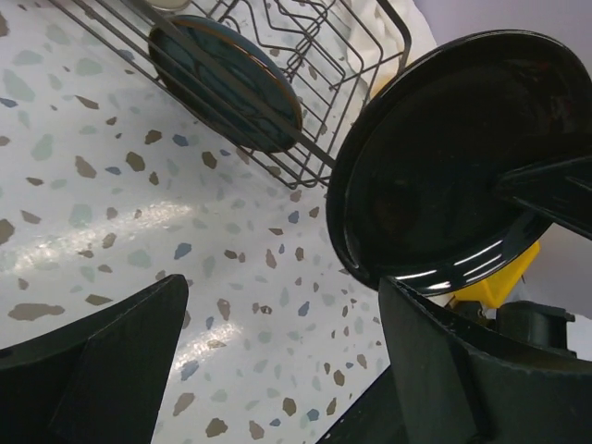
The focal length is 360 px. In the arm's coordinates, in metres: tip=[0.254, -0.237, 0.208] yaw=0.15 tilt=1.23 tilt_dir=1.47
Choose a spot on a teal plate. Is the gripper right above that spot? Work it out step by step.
Teal plate: pixel (248, 73)
Going straight down, the gripper lands at: (153, 312)
Offset right in the picture ≈ 0.012 m
Offset up in the picture ≈ 0.162 m
Picture right, in the arm's axes = (cos(yaw), sin(yaw)) = (cos(0.15), sin(0.15)) = (0.989, 0.149)
Picture up, in the arm's axes = (-sin(yaw), cos(yaw)) = (-0.149, 0.989)
Move = offset right × picture right + offset up × picture up = 0.012 × (0.989, 0.149) + 0.162 × (-0.149, 0.989) = (-0.012, 0.162) m
New position = tip + move = (0.254, -0.237) + (-0.012, 0.162) = (0.242, -0.075) m
Length of the move = √((-0.012)² + 0.162²) = 0.162 m
Lined up (within 0.02 m)? 0.162 ≥ 0.02, so no
